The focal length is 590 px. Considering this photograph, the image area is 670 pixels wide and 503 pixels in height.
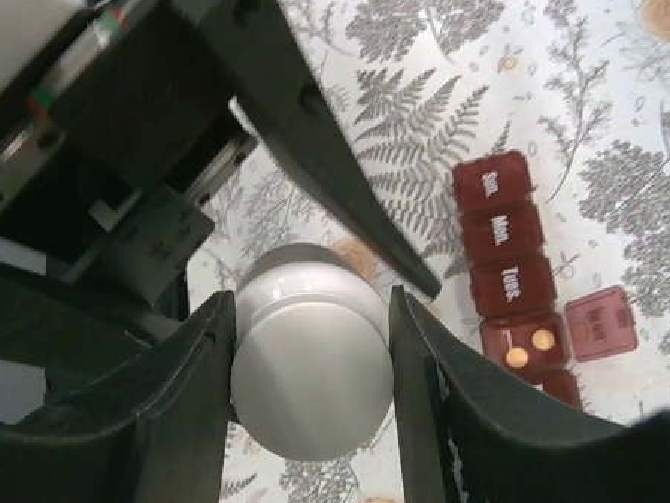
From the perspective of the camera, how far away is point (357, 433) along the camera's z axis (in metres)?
0.139

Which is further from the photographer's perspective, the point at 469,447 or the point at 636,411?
the point at 636,411

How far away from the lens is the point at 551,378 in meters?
0.275

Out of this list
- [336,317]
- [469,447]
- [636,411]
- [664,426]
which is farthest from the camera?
[636,411]

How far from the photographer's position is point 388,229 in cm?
18.3

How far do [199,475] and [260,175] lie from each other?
1.029ft

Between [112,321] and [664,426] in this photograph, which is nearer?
[664,426]

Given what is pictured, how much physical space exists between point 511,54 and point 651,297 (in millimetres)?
161

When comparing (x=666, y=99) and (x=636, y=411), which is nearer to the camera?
(x=636, y=411)

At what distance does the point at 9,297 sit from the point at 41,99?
0.048m

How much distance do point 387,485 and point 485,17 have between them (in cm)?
28.3

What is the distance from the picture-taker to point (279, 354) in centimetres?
13.6

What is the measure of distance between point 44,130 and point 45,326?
0.160 ft

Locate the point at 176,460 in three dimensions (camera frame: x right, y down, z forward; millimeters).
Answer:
(-23, 30, 85)

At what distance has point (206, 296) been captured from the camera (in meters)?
0.390

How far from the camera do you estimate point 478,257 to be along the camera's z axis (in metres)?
0.304

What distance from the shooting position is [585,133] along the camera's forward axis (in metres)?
0.320

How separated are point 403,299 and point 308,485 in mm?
229

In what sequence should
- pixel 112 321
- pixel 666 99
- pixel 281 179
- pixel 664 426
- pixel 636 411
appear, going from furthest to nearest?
pixel 281 179 → pixel 666 99 → pixel 636 411 → pixel 112 321 → pixel 664 426

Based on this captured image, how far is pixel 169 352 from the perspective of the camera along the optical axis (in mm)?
101

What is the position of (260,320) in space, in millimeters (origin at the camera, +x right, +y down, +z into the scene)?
(-17, 16, 137)

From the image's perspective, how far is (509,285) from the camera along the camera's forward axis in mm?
292

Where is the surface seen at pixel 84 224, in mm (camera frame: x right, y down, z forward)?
(-77, -8, 177)
